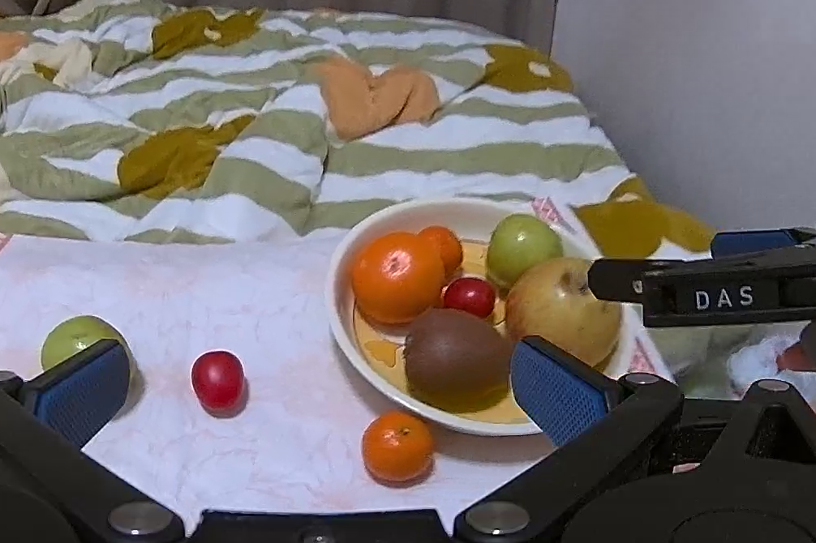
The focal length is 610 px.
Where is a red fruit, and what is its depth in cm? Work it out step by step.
Location: (219, 377)
Opposite edges: (193, 392), (245, 377)
Size in pixels = sqrt((245 - 193)^2 + (392 - 377)^2) = 54 px
Real size: about 3.0 cm
Distance = focal length * real size / size in pixels = 610 * 3.0 / 54 = 33.9 cm
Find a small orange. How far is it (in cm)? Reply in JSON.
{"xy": [397, 445], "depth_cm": 28.8}
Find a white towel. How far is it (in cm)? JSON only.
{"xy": [173, 306], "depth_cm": 38.9}
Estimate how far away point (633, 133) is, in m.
1.09
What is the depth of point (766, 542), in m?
0.05
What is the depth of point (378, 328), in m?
0.38
